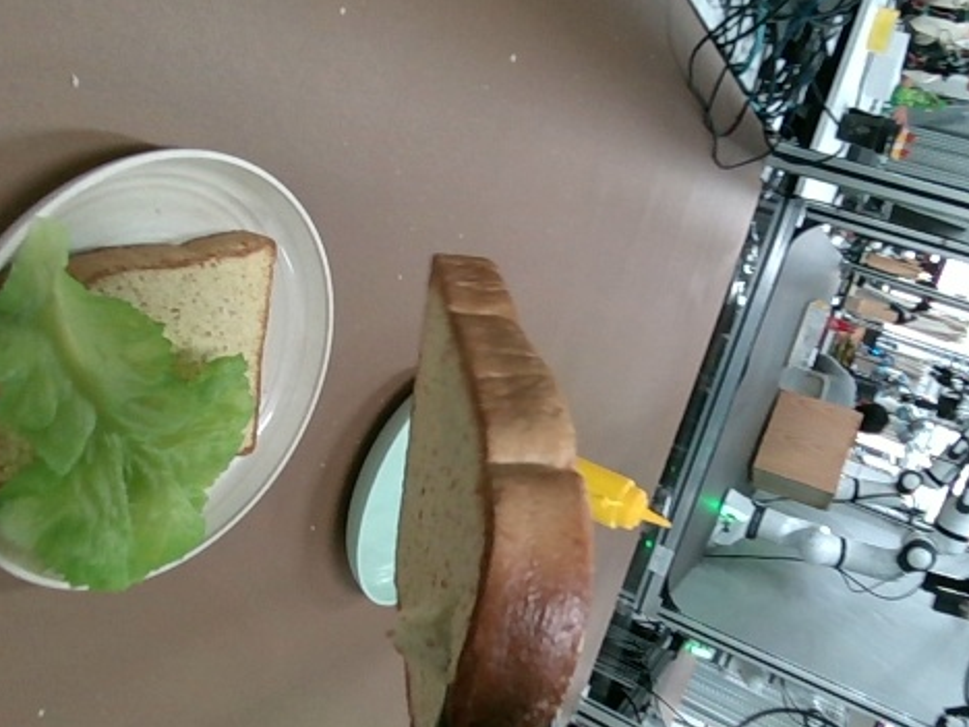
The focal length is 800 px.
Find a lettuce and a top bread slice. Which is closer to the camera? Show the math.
Lettuce: at (131, 425), depth ≈ 32.4 cm
Top bread slice: at (493, 558), depth ≈ 12.3 cm
Compare the depths: 12.3 < 32.4
Closer: top bread slice
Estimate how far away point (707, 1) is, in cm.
86.3
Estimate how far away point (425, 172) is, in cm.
51.5
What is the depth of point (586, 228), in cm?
79.7
